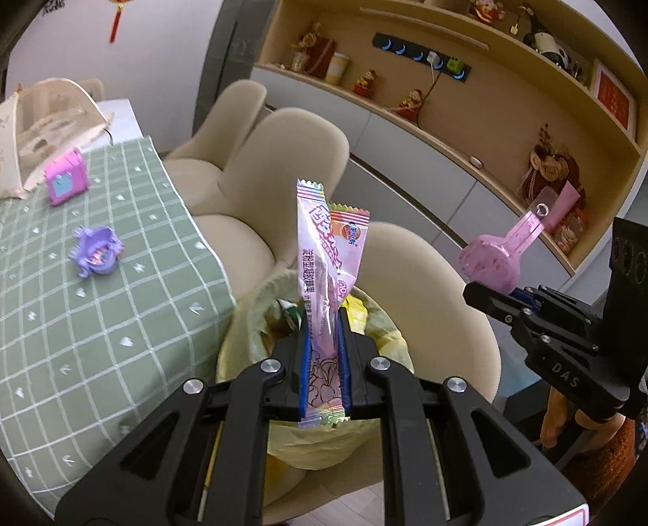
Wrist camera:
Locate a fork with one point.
not in frame
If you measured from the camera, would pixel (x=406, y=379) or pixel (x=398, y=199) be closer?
pixel (x=406, y=379)
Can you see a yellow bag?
yes
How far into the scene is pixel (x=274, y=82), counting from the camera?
approx. 97.8 cm
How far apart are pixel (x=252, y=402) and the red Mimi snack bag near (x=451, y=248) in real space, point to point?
not visible
